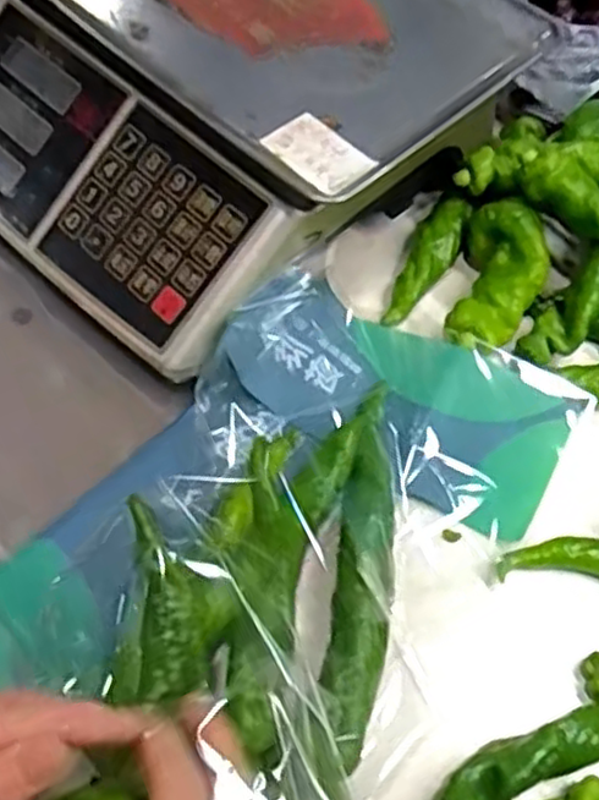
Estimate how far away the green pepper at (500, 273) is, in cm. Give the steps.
Opposite edges: (516, 198), (483, 347)
Physical size ≈ 9.8 cm
Apparent size = √((516 − 483)² + (347 − 198)²) = 153 px
Focal length ≈ 830 px
Depth = focal length × physical size / apparent size = 830 × 9.8 / 153 = 53.2 cm
